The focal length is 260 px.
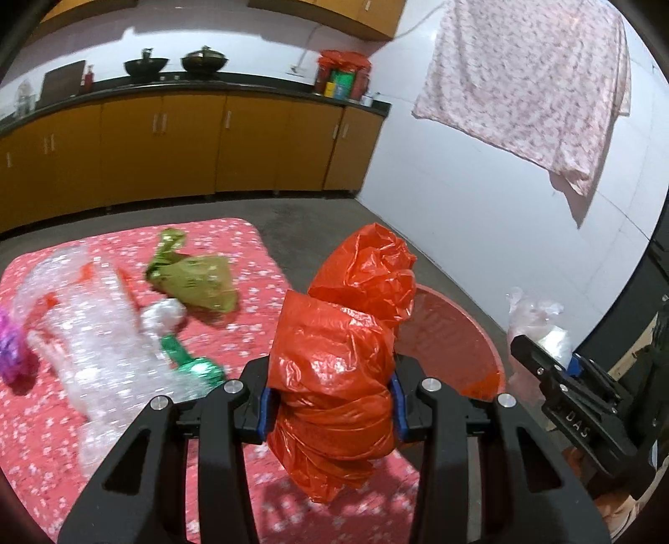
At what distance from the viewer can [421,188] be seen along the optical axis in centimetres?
151.9

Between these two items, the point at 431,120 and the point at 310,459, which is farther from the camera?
the point at 431,120

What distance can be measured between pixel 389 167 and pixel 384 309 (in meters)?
1.825

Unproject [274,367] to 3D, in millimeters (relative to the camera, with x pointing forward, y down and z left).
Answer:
(80, 32, 20)

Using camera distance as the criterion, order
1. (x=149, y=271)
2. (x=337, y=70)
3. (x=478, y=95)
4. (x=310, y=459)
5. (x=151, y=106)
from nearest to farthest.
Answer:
(x=310, y=459) < (x=149, y=271) < (x=151, y=106) < (x=478, y=95) < (x=337, y=70)

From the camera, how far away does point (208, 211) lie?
137.0 centimetres

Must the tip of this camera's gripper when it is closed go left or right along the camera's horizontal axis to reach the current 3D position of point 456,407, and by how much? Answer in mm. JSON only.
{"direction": "right", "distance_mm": 37}

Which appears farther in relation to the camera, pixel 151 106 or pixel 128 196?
pixel 128 196

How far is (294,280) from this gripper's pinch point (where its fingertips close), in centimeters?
98.9

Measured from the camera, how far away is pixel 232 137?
50.02 inches

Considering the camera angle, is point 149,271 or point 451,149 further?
point 451,149

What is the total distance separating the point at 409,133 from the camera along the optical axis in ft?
4.940

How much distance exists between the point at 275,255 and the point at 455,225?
3.316 feet

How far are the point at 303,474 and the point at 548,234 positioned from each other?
1342mm

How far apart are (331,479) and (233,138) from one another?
1585mm

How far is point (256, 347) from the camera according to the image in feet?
0.814

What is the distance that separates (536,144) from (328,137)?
1285 millimetres

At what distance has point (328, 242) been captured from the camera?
1413mm

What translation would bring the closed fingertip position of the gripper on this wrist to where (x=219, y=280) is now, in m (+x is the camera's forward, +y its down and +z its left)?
(0.124, -0.024, 0.121)

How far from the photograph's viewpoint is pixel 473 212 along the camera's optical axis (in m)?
1.243

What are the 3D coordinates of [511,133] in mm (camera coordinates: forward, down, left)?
(949, -707, -912)

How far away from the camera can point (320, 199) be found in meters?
1.888

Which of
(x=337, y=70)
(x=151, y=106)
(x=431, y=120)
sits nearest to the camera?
(x=151, y=106)

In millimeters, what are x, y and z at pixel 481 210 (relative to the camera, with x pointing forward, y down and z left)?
(1203, -327, -795)

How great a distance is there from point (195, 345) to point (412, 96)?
6.119 feet

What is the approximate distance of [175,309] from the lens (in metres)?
0.230

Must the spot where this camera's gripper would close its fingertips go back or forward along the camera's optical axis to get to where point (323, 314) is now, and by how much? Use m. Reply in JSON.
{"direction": "back", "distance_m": 0.042}
